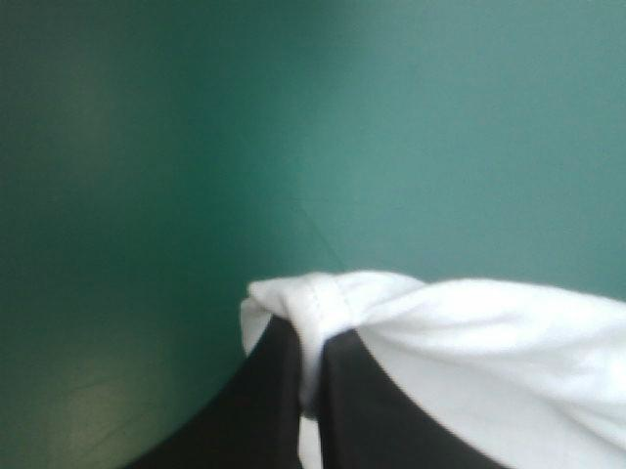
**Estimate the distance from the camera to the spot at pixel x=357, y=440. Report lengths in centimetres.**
approximately 6.4 centimeters

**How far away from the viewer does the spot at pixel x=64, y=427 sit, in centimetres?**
approximately 25.1 centimeters

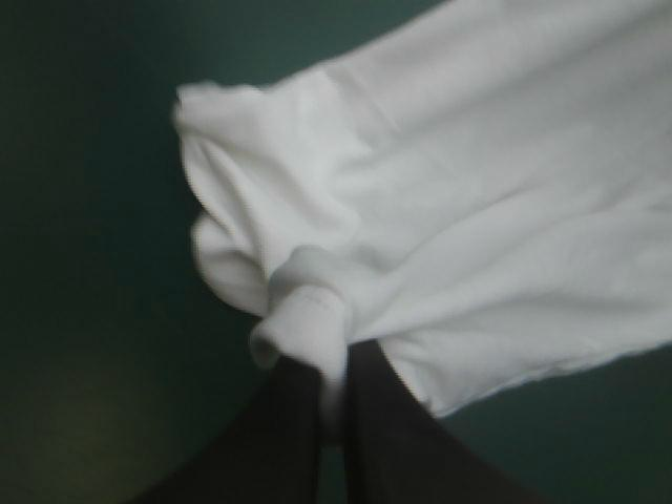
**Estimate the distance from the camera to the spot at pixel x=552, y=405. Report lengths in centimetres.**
approximately 28.6 centimeters

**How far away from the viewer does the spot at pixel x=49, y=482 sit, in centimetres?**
approximately 28.5 centimeters

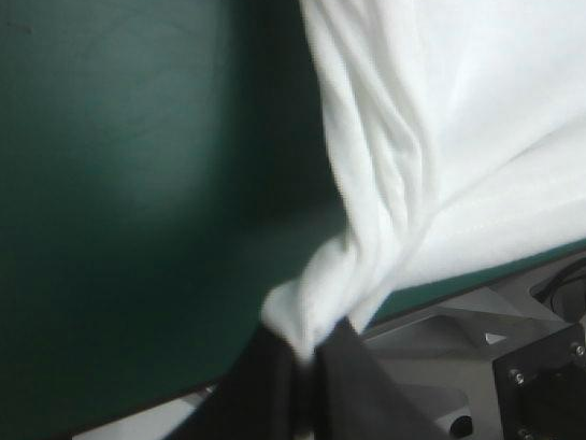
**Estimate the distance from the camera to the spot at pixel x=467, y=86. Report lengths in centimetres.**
approximately 19.1 centimeters

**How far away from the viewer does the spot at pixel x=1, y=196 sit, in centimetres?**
approximately 16.0 centimeters

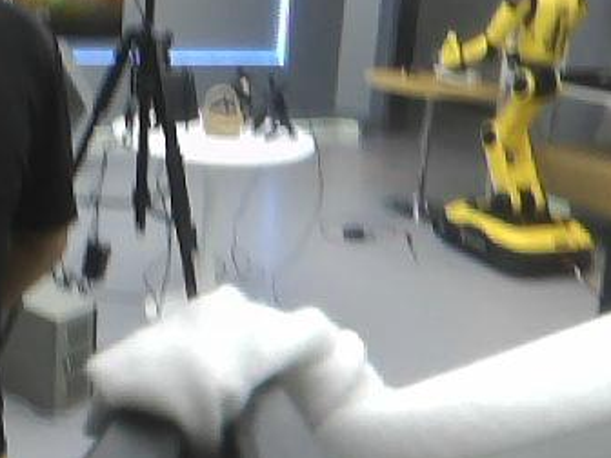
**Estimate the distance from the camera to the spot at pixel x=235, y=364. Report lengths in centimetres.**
approximately 10.3 centimeters

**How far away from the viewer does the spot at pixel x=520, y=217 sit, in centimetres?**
approximately 412.7 centimeters

